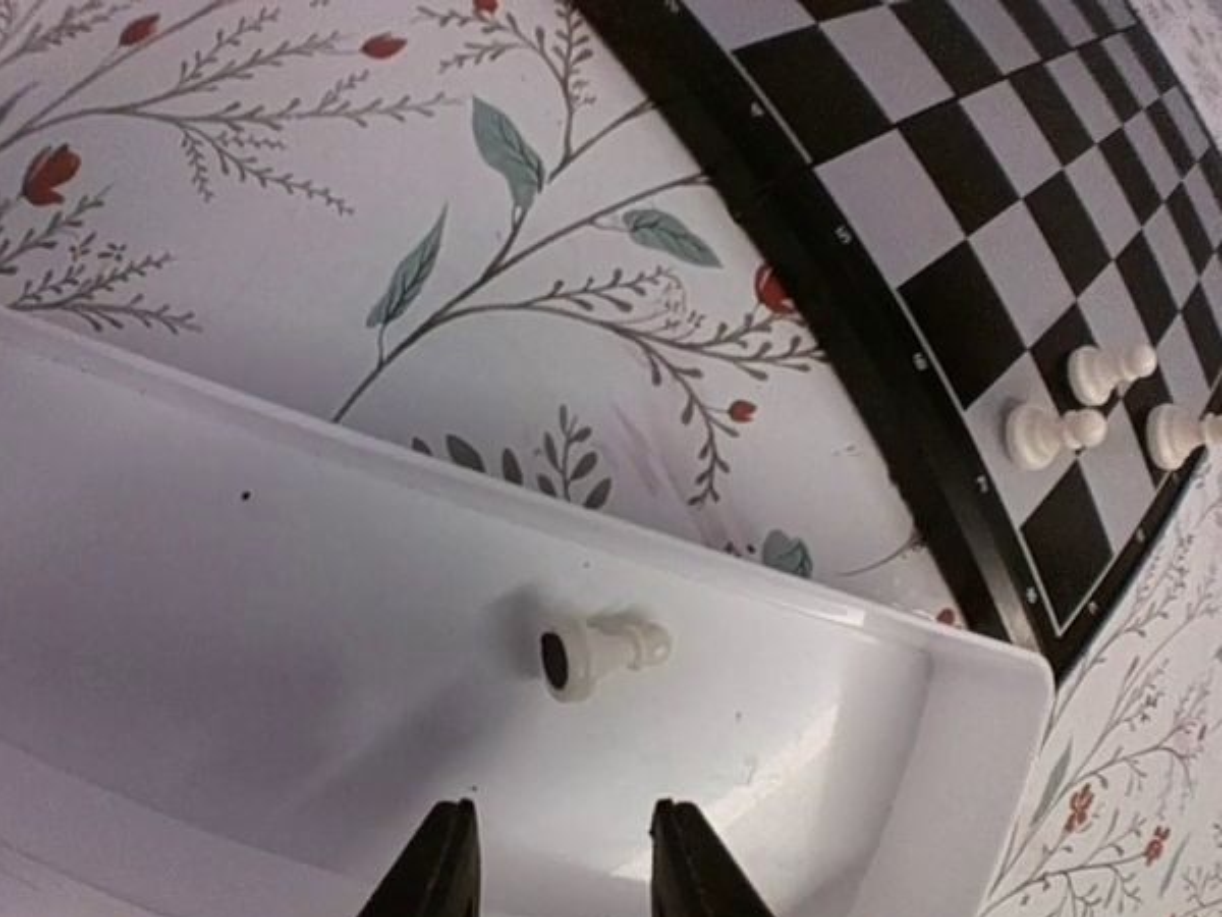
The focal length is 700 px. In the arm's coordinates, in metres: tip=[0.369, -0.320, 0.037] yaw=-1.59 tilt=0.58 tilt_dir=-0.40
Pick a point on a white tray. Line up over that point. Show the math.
White tray: pixel (206, 697)
Spot straight below the gripper: (528, 767)
Error right in the picture ≈ -0.060 m
Error up in the picture ≈ 0.014 m
Picture right, in the arm's axes = (cos(yaw), sin(yaw)) = (cos(-1.59), sin(-1.59)) = (-0.019, -1.000)
Picture up, in the arm's axes = (-sin(yaw), cos(yaw)) = (1.000, -0.019)
Move = error right · picture right + error up · picture up = -0.060 · (-0.019, -1.000) + 0.014 · (1.000, -0.019) = (0.015, 0.060) m
New position = tip + move = (0.369, -0.320) + (0.015, 0.060) = (0.384, -0.260) m
Distance to move = √(0.015² + 0.060²) = 0.062 m
Already lined up (within 0.02 m)? 0.062 ≥ 0.02, so no
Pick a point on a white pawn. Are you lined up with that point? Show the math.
White pawn: pixel (1096, 371)
Spot straight below the gripper: (528, 767)
Error right in the picture ≈ 0.141 m
Error up in the picture ≈ 0.083 m
Picture right, in the arm's axes = (cos(yaw), sin(yaw)) = (cos(-1.59), sin(-1.59)) = (-0.019, -1.000)
Picture up, in the arm's axes = (-sin(yaw), cos(yaw)) = (1.000, -0.019)
Move = error right · picture right + error up · picture up = 0.141 · (-0.019, -1.000) + 0.083 · (1.000, -0.019) = (0.080, -0.143) m
New position = tip + move = (0.369, -0.320) + (0.080, -0.143) = (0.449, -0.463) m
Distance to move = √(0.080² + (-0.143)²) = 0.164 m
Lined up (within 0.02 m)? 0.164 ≥ 0.02, so no
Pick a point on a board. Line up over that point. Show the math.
Board: pixel (974, 184)
Spot straight below the gripper: (528, 767)
Error right in the picture ≈ 0.111 m
Error up in the picture ≈ 0.131 m
Picture right, in the arm's axes = (cos(yaw), sin(yaw)) = (cos(-1.59), sin(-1.59)) = (-0.019, -1.000)
Picture up, in the arm's axes = (-sin(yaw), cos(yaw)) = (1.000, -0.019)
Move = error right · picture right + error up · picture up = 0.111 · (-0.019, -1.000) + 0.131 · (1.000, -0.019) = (0.129, -0.113) m
New position = tip + move = (0.369, -0.320) + (0.129, -0.113) = (0.498, -0.433) m
Distance to move = √(0.129² + (-0.113)²) = 0.171 m
Already lined up (within 0.02 m)? 0.171 ≥ 0.02, so no
